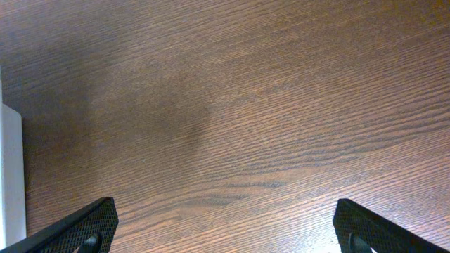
| the container at [10, 176] left/right of gripper | left |
